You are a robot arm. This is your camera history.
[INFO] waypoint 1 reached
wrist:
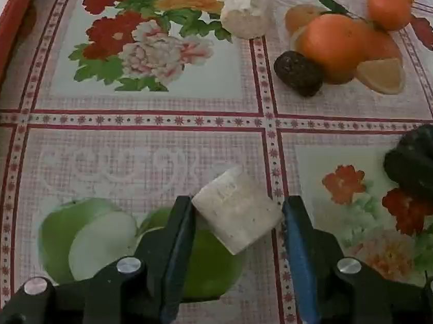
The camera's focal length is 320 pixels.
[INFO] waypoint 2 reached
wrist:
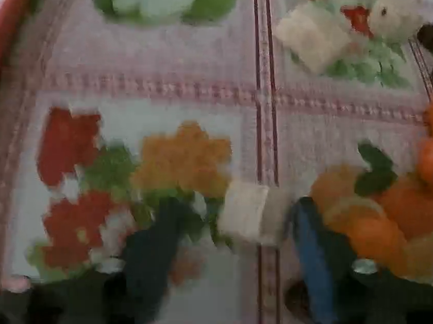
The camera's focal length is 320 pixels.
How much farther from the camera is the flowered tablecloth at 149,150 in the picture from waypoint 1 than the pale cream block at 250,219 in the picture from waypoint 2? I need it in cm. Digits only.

2.7

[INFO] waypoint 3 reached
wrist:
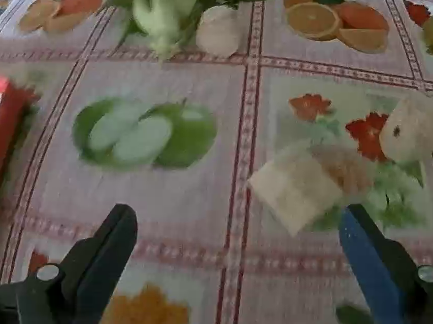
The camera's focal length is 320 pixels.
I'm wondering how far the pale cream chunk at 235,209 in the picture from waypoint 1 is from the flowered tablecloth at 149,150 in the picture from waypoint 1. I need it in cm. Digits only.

5.1

